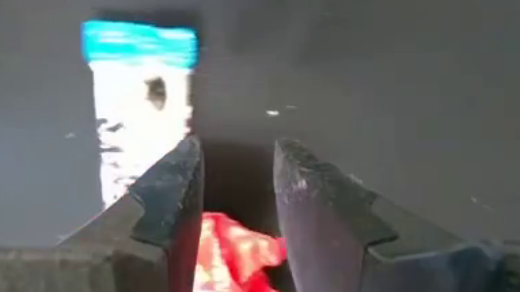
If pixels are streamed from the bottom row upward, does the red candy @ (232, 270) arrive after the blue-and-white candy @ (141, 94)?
no
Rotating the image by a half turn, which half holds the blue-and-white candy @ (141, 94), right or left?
right
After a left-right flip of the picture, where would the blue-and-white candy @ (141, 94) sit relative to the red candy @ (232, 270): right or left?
right
